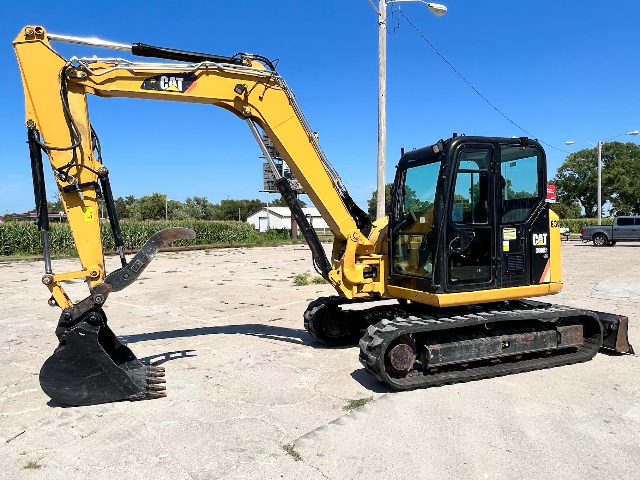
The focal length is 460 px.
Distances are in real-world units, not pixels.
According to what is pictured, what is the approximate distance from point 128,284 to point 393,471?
10.9ft

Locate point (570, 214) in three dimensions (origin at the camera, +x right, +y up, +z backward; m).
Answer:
(37.89, 3.84, -69.38)

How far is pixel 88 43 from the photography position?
510 cm

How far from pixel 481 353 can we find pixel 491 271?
101cm

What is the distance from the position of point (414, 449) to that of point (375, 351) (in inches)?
52.8

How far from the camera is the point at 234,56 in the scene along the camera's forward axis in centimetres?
589

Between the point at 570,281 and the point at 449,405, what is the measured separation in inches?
417

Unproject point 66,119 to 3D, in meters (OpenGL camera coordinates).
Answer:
(-2.74, 1.31, -4.95)

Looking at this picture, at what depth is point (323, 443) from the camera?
3.94m

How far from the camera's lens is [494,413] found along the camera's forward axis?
4523 mm

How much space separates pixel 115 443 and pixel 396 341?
9.82 feet

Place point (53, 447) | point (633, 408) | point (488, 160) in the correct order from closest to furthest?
point (53, 447)
point (633, 408)
point (488, 160)

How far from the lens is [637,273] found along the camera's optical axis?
49.5 feet

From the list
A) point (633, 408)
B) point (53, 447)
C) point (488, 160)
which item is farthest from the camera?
point (488, 160)

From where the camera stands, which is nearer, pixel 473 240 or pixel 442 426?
pixel 442 426

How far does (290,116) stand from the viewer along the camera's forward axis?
20.4ft

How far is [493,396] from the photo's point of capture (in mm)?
4973

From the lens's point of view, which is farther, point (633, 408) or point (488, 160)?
point (488, 160)

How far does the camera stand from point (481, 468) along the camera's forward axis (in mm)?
3539

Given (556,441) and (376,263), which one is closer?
(556,441)

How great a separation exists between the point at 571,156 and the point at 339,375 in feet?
268

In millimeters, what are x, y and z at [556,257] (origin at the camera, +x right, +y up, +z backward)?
(3158, -235, -6109)

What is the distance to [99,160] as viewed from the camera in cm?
529
